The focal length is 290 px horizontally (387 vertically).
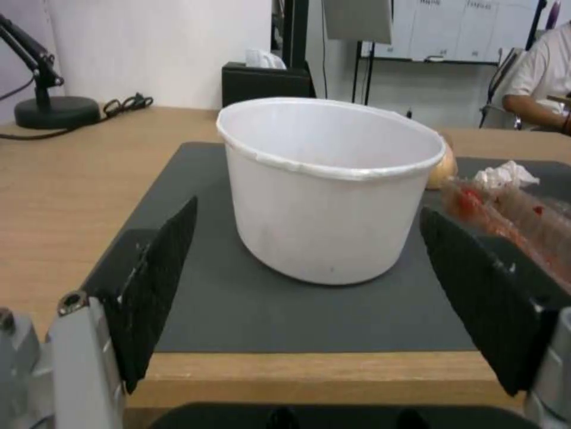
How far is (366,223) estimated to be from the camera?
0.243m

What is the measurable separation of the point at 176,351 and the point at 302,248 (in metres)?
0.119

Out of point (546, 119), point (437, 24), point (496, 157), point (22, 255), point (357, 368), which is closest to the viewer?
point (357, 368)

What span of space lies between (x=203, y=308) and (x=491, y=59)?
3.438 m

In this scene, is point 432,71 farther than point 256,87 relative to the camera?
Yes

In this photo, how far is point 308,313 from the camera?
9.83 inches

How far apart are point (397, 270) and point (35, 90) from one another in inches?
29.11

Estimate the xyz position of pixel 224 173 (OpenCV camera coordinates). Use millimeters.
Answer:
(-94, -50, 460)

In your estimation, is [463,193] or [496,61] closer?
[463,193]

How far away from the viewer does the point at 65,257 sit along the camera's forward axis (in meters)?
0.285

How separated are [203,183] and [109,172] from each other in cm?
15.2

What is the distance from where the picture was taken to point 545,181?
505 millimetres

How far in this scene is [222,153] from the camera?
0.526 metres

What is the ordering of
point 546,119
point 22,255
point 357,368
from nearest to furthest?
point 357,368 → point 22,255 → point 546,119

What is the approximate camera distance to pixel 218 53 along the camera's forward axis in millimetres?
759

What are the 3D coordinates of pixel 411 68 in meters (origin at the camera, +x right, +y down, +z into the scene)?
(1.268, -1.087, 2.853)

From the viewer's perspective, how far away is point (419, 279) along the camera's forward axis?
11.35 inches

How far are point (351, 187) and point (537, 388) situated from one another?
0.506 feet

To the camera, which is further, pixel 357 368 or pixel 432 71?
pixel 432 71

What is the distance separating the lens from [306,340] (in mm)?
228

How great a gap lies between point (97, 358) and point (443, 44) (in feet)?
10.638

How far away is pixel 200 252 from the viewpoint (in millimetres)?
304

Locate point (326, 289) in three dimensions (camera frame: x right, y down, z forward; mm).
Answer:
(40, 52, 272)
